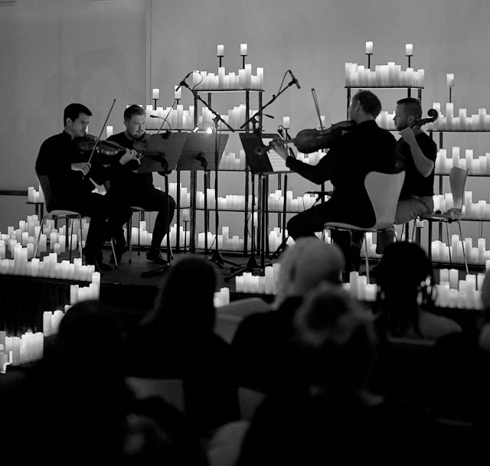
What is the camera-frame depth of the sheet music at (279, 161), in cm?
1140.0
